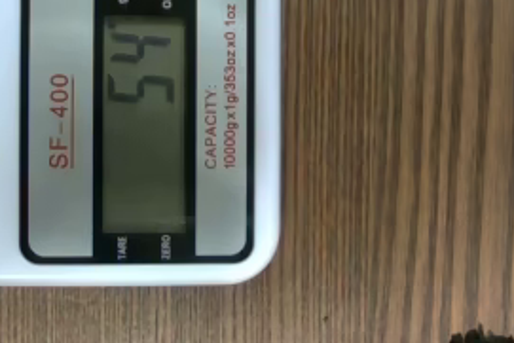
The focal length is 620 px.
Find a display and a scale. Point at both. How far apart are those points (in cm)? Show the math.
Display: at (145, 93), depth ~ 14.7 cm
Scale: at (36, 144), depth ~ 14.6 cm
Difference across the image ~ 2.8 cm
Depth difference = 14.7 - 14.6 = 0.1 cm
Straight-line distance = sqrt(difference across the image**2 + depth difference**2) = sqrt(2.8**2 + 0.1**2) = 2.8 cm
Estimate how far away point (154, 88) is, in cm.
14.7
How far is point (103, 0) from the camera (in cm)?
14.7
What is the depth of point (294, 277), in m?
0.164
